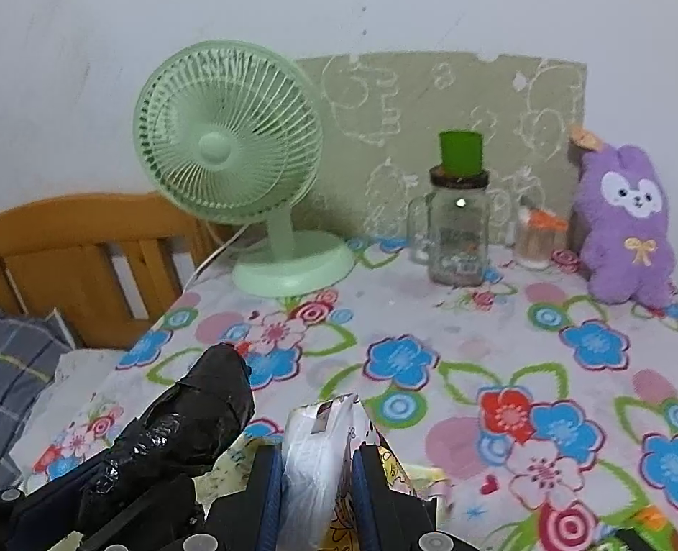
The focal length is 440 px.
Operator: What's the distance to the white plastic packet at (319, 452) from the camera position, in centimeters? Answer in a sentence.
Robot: The white plastic packet at (319, 452) has a depth from the camera of 11.1 centimeters.
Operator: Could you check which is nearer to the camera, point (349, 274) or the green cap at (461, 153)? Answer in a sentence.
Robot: The nearer to the camera, of point (349, 274) and the green cap at (461, 153), is the green cap at (461, 153).
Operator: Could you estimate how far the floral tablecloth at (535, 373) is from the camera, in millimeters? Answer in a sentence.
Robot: Measured from the camera, the floral tablecloth at (535, 373) is 389 millimeters away.
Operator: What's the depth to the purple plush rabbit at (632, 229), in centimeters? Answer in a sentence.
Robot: The purple plush rabbit at (632, 229) has a depth from the camera of 45.7 centimeters.
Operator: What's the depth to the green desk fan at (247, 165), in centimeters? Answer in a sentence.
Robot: From where the picture was taken, the green desk fan at (247, 165) is about 44.2 centimeters away.
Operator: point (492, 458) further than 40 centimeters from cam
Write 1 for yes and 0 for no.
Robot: 0
